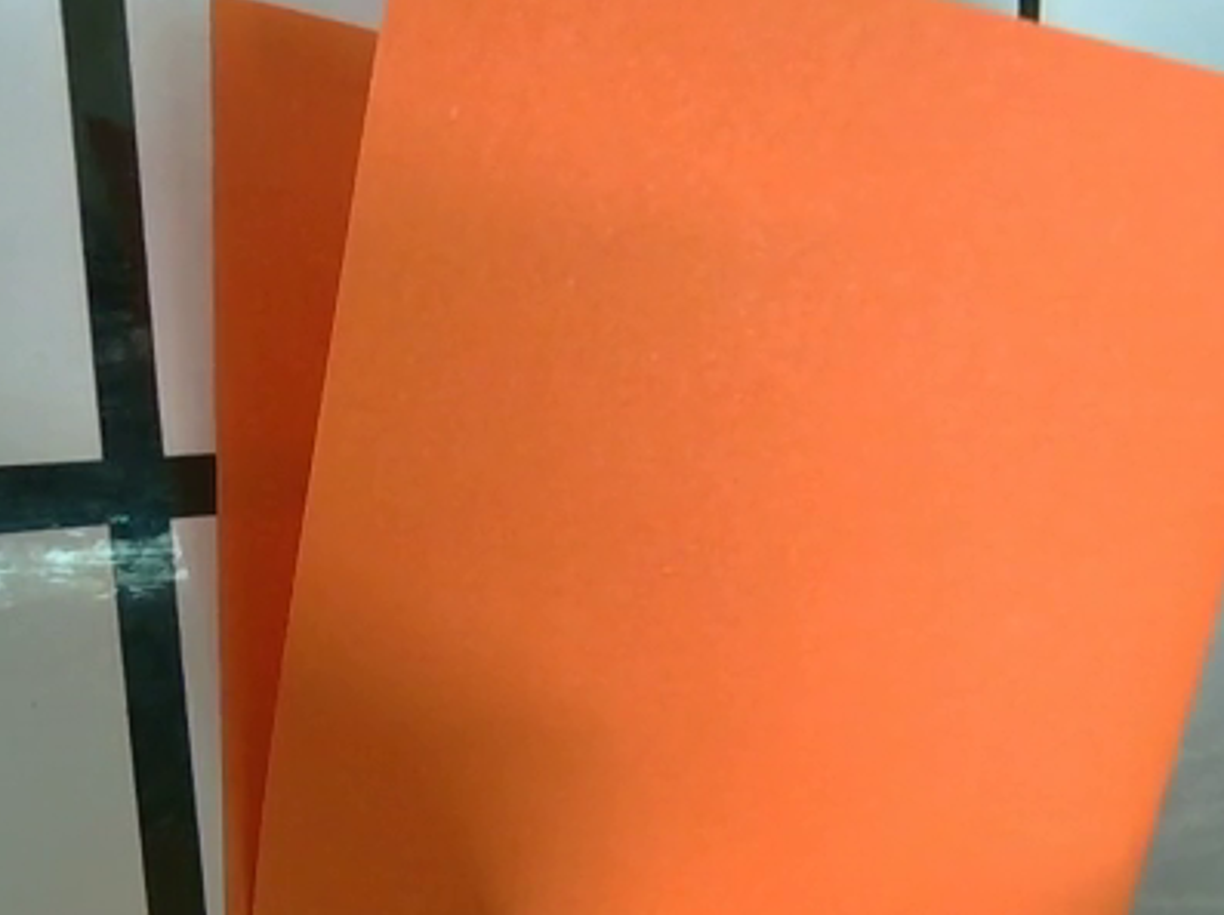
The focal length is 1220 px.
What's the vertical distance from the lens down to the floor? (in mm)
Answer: around 76 millimetres
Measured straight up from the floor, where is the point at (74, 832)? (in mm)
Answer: around 0 millimetres
